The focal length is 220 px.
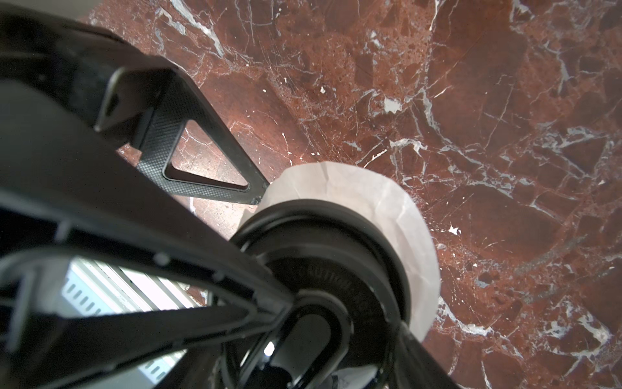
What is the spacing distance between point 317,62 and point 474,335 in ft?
1.23

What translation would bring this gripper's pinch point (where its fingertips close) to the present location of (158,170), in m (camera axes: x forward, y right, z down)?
(0.031, -0.085, -0.064)

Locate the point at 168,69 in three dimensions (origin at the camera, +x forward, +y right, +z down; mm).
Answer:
(106, -65, -57)

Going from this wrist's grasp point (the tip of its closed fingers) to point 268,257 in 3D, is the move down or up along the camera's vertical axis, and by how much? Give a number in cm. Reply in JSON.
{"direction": "up", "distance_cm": 3.0}

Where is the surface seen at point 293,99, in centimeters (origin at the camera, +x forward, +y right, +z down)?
(24.4, -1.2, -10.0)

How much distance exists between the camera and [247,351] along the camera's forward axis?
0.275 feet

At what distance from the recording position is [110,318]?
0.200 feet

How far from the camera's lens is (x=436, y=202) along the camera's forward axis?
258 millimetres

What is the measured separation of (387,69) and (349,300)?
238mm

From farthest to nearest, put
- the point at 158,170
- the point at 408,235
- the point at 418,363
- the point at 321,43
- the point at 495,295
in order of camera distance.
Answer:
1. the point at 495,295
2. the point at 321,43
3. the point at 158,170
4. the point at 408,235
5. the point at 418,363

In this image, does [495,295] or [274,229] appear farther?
[495,295]

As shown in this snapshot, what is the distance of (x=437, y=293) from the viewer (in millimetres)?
99

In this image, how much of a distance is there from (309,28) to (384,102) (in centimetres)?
10.8

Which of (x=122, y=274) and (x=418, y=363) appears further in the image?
(x=122, y=274)

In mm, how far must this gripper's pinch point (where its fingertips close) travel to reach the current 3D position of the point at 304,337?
15

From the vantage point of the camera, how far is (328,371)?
3.25 inches

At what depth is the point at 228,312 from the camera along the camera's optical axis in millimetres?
71

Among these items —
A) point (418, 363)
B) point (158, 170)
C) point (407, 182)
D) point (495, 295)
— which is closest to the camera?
point (418, 363)

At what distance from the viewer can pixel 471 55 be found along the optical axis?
230mm

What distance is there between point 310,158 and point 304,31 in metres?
0.12

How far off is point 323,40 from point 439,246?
26.0 centimetres

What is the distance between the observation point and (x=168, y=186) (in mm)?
131

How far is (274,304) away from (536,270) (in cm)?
36.0

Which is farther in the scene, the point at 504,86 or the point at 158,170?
the point at 504,86

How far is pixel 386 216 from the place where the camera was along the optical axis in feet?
0.30

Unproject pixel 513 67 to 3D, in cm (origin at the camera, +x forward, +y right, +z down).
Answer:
(23.1, 22.3, -12.6)

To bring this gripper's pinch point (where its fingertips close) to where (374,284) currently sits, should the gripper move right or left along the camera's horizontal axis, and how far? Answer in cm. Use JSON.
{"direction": "right", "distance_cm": 2.4}
